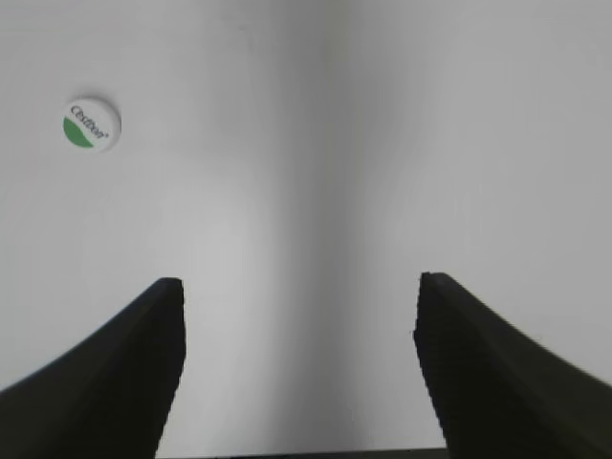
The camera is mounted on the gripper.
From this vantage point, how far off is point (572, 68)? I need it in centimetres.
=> 26.9 cm
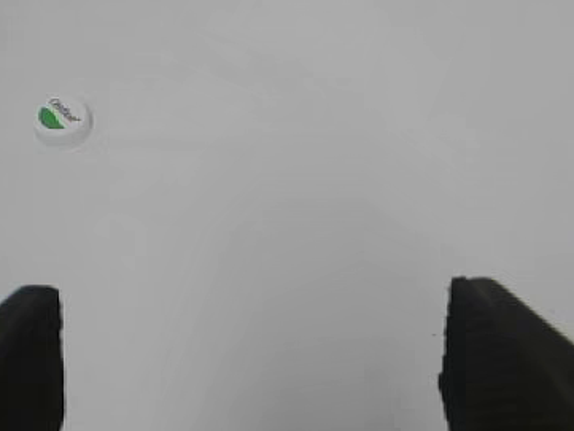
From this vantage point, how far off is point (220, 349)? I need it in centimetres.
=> 37.2 cm
